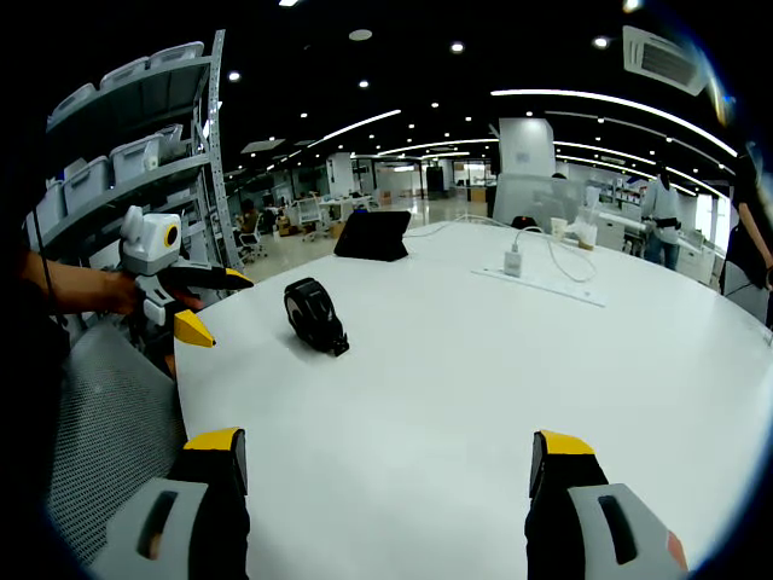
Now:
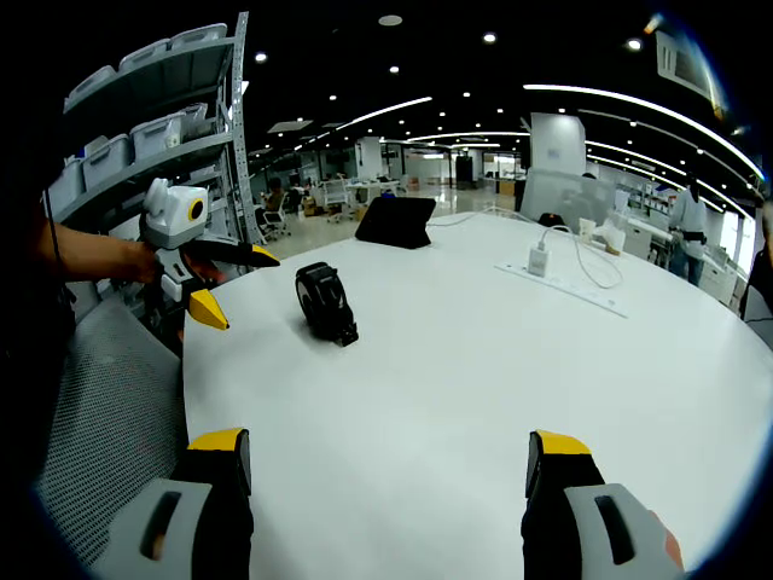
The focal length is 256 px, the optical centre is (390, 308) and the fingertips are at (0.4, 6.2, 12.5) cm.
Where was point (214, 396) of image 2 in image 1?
[210, 412]
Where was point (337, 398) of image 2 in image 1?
[334, 405]
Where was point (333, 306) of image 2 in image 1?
[323, 319]
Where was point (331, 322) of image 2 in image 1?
[322, 334]
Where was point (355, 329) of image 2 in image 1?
[346, 340]
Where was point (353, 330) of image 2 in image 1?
[343, 340]
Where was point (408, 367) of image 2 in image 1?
[399, 372]
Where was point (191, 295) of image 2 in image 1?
[175, 316]
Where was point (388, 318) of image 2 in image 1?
[375, 328]
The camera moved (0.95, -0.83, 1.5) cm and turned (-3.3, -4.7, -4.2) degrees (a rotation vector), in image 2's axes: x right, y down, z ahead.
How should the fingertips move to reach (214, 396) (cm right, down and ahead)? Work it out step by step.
Match in image 1: (210, 412)
Lens distortion: too large to triangulate
Depth by eye ≈ 23.4 cm
Right of the camera ≈ -20.5 cm
Down from the camera ≈ 10.3 cm
From the fingertips = (right, down, depth) - fingertips = (-20.5, 10.3, 23.4) - (0.4, 6.2, 12.5) = (-20.9, 4.1, 10.9) cm
If I closed now, would that point be between the fingertips? no
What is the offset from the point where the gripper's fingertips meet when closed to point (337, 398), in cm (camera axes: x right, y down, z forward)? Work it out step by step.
Match in image 1: (334, 405)
Lens distortion: too large to triangulate
Depth by eye ≈ 23.6 cm
Right of the camera ≈ -5.1 cm
Down from the camera ≈ 8.8 cm
From the fingertips = (right, down, depth) - fingertips = (-5.1, 8.8, 23.6) - (0.4, 6.2, 12.5) = (-5.5, 2.6, 11.1) cm
If I closed now, would that point be between the fingertips? no
